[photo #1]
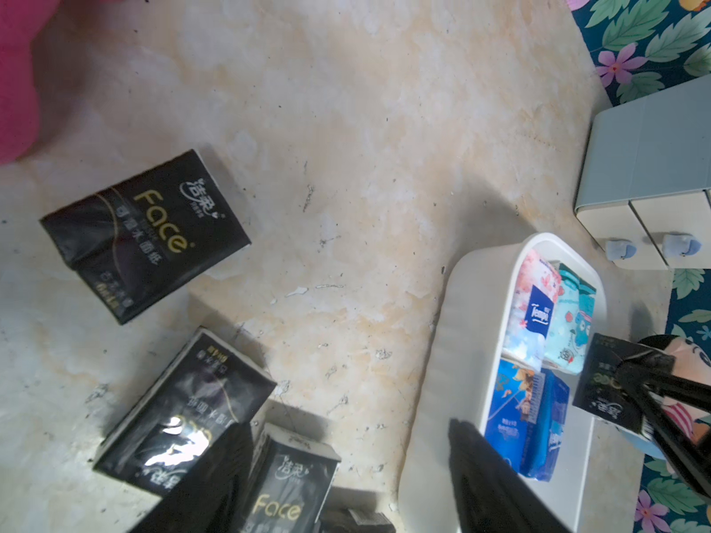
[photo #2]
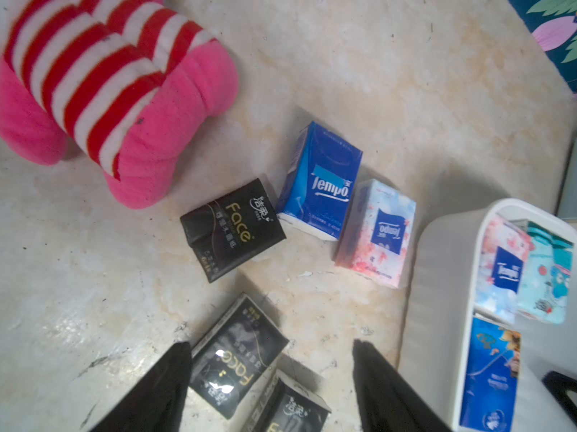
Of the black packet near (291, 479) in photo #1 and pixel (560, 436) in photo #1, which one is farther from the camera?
Pixel (560, 436) in photo #1
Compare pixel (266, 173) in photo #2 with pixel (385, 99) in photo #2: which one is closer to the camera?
Pixel (266, 173) in photo #2
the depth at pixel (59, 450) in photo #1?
5.0 in
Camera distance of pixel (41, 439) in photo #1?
4.9 in
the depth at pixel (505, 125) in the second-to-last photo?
11.7 in
